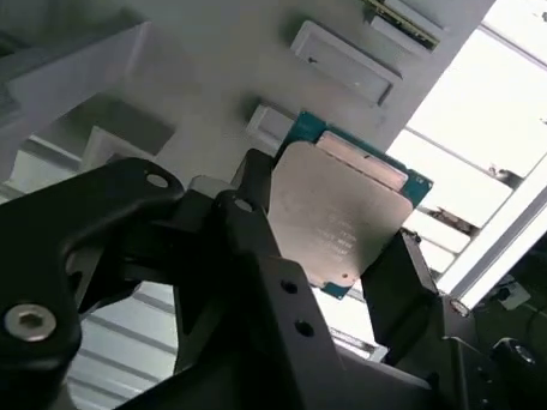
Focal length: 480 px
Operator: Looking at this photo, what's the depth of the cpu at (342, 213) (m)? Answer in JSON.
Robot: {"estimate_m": 0.143}
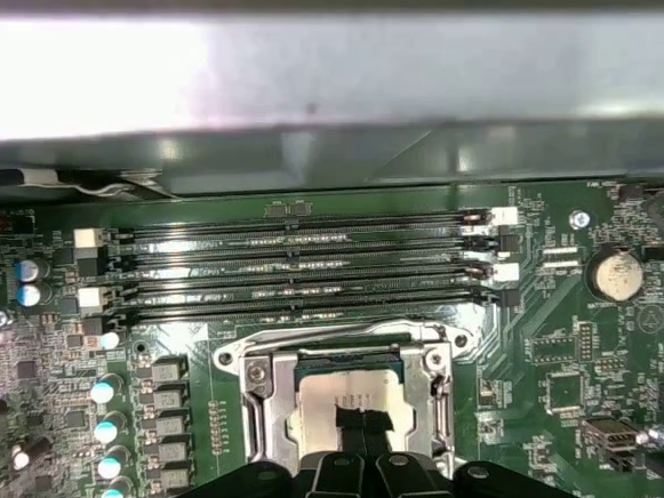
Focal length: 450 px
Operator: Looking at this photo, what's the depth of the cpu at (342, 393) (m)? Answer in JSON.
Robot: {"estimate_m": 0.175}
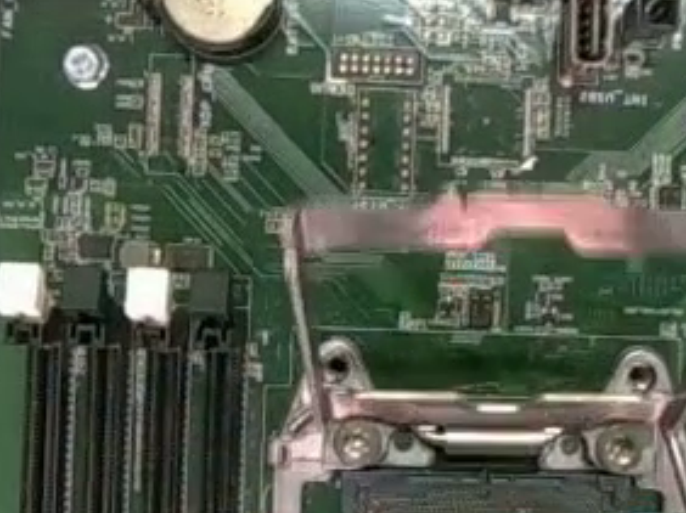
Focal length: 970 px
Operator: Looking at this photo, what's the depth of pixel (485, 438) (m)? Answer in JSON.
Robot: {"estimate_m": 0.168}
